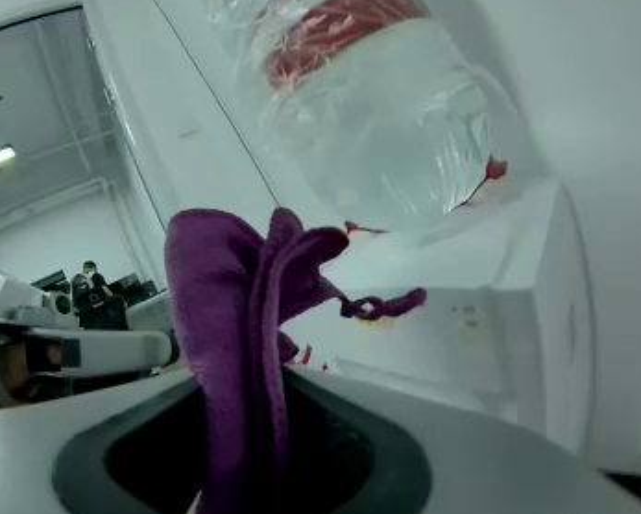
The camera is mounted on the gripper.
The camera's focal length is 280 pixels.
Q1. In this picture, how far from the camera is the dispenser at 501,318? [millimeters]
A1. approx. 188 mm

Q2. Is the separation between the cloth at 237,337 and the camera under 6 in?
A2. yes

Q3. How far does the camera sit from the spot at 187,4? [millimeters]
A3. approx. 607 mm

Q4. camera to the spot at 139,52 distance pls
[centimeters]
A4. approx. 76.5 cm

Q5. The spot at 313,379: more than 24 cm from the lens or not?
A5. no

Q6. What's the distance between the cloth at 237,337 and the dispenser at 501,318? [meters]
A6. approx. 0.183 m

